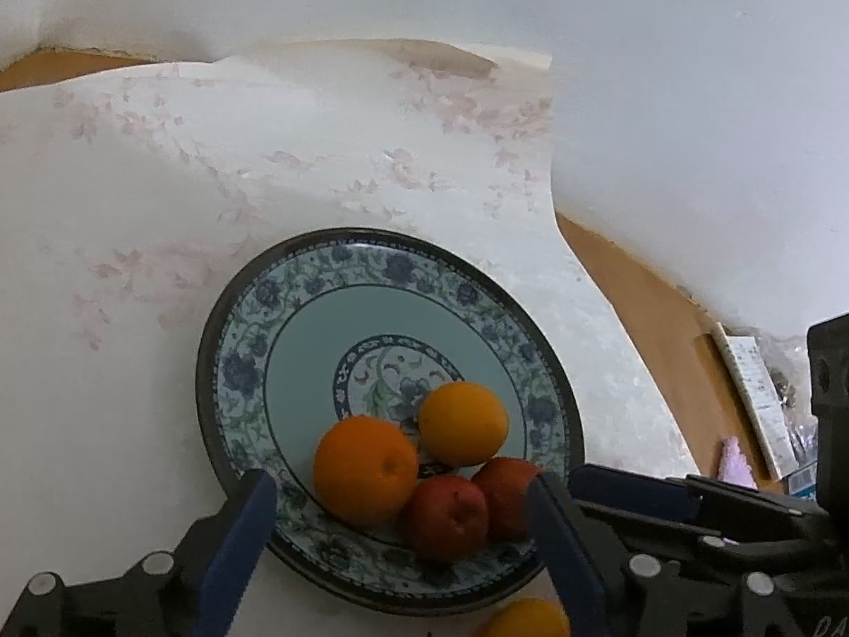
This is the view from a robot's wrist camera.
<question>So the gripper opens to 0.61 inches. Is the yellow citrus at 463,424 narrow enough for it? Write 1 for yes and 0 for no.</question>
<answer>0</answer>
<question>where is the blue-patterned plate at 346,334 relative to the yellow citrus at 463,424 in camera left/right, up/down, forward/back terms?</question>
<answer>left 1.9 inches / up 1.4 inches / forward 1.3 inches</answer>
